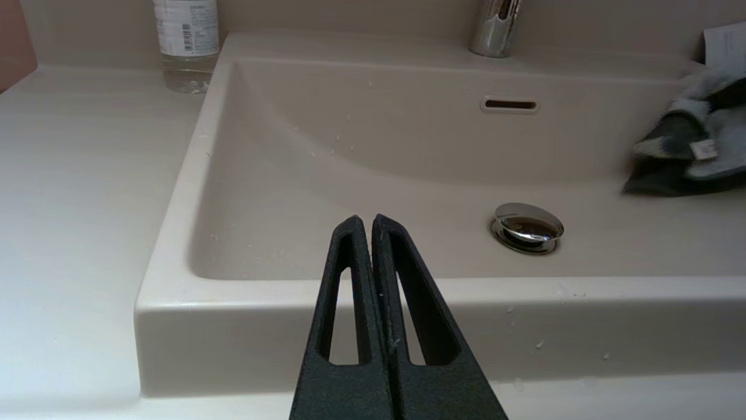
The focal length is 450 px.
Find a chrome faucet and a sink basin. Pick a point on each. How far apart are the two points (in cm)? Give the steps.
Chrome faucet: pixel (498, 36), depth ≈ 50.9 cm
Sink basin: pixel (350, 128), depth ≈ 47.9 cm
Offset across the image ≈ 20.8 cm
Depth offset = 50.9 - 47.9 = 3.0 cm
Distance = √(offset across the image² + depth offset²) = √(20.8² + 3.0²) = 21.0 cm
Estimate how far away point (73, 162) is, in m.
0.369
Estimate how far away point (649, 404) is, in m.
0.219
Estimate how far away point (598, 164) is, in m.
0.518
